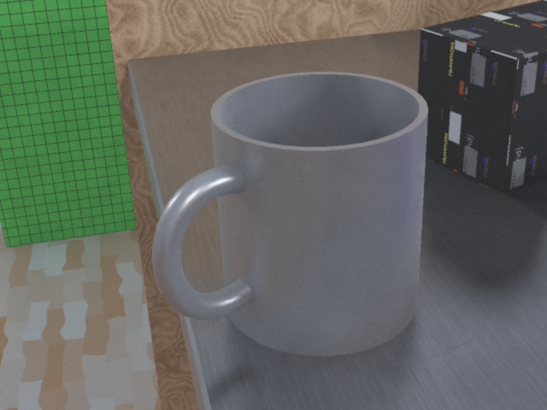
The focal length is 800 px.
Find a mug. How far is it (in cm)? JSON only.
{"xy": [308, 213], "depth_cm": 27.6}
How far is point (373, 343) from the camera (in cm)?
30.7
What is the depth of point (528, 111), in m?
0.398
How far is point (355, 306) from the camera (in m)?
0.295
